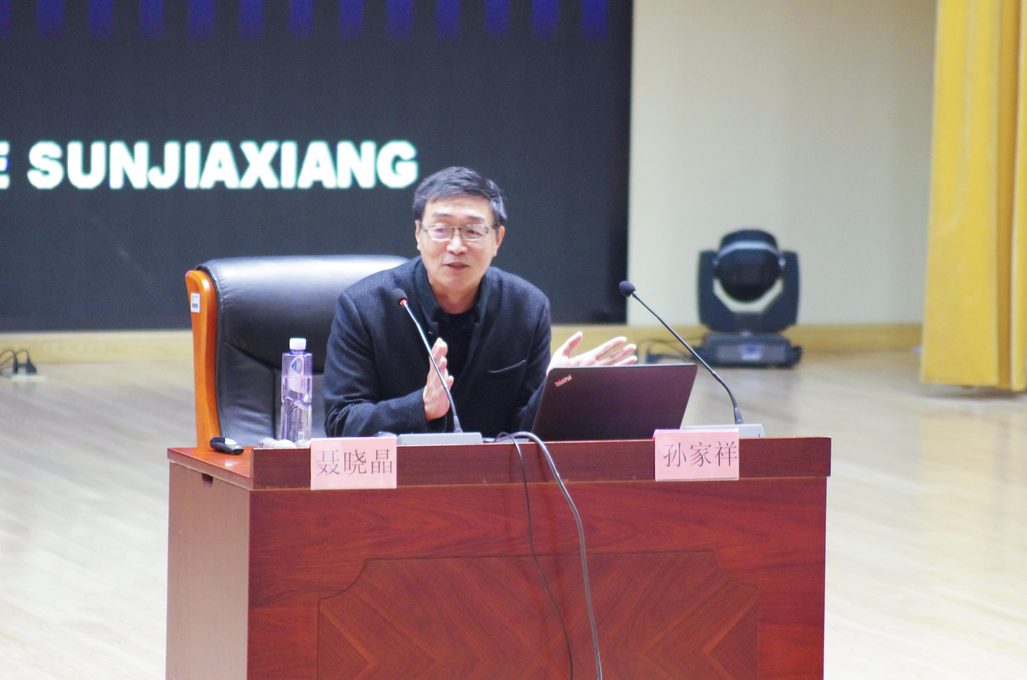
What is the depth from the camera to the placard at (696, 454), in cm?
1469.1
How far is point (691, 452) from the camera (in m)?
14.671
